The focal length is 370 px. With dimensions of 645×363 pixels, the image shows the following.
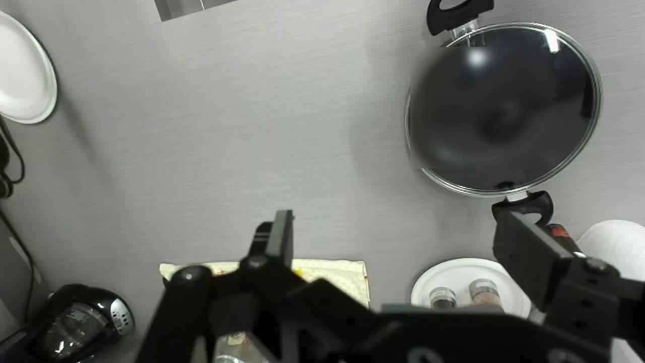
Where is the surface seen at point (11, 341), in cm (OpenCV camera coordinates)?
(-86.7, 43.8, 102.5)

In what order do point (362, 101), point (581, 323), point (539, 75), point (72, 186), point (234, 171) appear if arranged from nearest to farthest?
point (581, 323)
point (539, 75)
point (362, 101)
point (234, 171)
point (72, 186)

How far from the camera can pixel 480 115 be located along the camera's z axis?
0.546 meters

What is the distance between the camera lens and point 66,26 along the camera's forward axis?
2.377 feet

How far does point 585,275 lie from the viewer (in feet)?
0.365

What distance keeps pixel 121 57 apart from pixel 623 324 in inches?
32.86

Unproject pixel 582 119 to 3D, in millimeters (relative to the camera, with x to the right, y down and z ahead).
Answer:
(352, -86, 505)

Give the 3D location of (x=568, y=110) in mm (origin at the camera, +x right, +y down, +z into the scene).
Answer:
(335, -100, 509)

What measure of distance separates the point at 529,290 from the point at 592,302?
4.7 centimetres

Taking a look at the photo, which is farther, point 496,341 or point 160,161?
point 160,161

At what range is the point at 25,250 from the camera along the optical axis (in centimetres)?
106.5

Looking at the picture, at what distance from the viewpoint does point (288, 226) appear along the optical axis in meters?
0.143

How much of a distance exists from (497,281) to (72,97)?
967 mm

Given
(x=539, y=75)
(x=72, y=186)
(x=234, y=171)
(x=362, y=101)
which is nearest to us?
(x=539, y=75)

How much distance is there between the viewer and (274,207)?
80.3 centimetres

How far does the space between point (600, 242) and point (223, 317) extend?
0.738m

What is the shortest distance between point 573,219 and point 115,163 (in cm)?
95.2

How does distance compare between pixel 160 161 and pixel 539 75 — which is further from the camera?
pixel 160 161

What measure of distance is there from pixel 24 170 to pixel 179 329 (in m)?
1.101

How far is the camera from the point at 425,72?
0.533 m

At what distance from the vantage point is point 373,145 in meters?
0.690

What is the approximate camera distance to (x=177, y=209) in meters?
0.867

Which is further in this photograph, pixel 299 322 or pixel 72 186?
pixel 72 186
